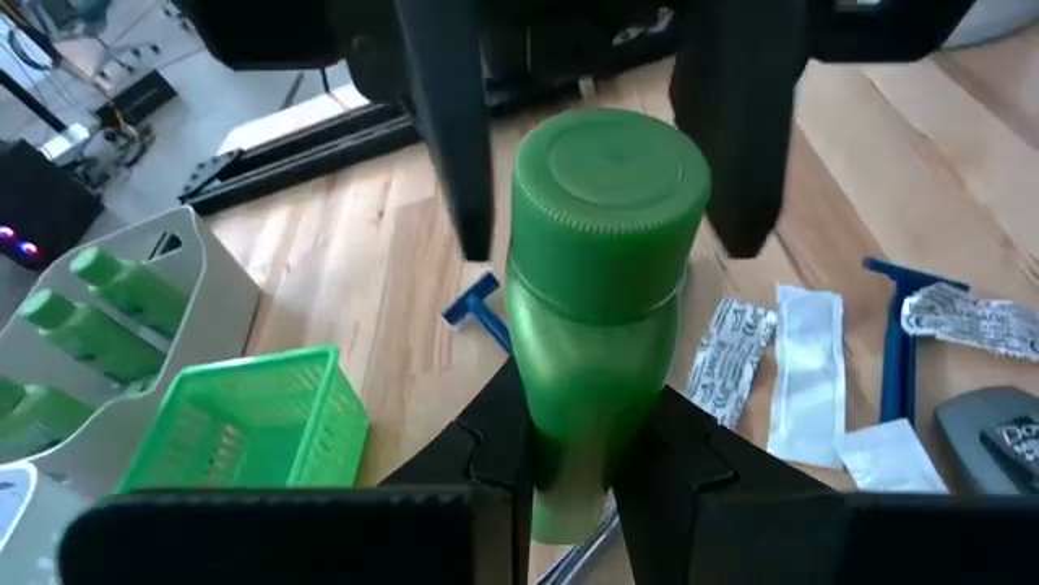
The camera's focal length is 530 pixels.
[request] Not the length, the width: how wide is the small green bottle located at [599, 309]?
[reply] About 2 centimeters.
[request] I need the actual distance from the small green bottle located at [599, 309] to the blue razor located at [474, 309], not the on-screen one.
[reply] About 25 centimeters.
